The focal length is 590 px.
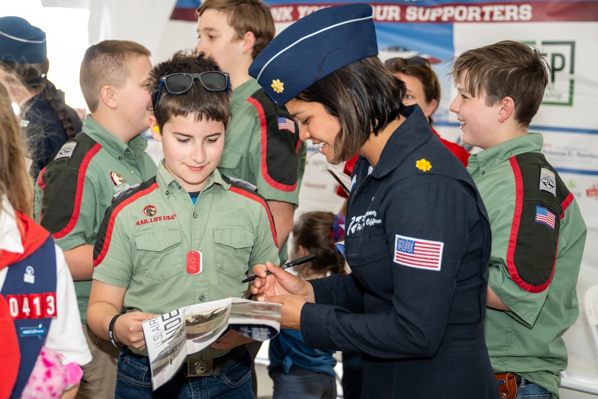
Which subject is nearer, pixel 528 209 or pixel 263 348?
pixel 528 209

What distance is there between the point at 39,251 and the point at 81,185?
96 centimetres

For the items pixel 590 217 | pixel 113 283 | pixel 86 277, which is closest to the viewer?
pixel 113 283

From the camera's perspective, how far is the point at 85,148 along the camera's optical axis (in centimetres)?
239

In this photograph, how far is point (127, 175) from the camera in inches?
98.0

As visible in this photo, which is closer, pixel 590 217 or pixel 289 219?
pixel 289 219

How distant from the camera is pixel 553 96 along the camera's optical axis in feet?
12.9

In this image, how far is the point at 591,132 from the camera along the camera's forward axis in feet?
12.7

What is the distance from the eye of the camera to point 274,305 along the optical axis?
1581mm

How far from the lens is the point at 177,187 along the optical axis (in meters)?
1.97

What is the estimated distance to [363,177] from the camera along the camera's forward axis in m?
1.78

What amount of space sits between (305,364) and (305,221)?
2.76 ft

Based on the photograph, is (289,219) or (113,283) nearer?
(113,283)

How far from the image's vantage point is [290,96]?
1.61m

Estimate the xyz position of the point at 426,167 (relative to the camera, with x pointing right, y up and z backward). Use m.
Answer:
(0.31, 0.08, -1.45)

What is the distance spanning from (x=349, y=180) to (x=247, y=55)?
89 cm

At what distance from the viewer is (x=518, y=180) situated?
200 centimetres

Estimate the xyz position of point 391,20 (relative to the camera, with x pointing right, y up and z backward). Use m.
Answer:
(0.68, 1.32, -4.32)

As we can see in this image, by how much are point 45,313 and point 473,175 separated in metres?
1.57

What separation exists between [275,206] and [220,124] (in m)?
0.86

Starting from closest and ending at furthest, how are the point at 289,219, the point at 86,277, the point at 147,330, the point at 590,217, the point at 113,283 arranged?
the point at 147,330
the point at 113,283
the point at 86,277
the point at 289,219
the point at 590,217

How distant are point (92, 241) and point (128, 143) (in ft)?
1.71

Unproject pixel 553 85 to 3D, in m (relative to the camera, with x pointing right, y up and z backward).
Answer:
(1.70, 0.76, -3.93)
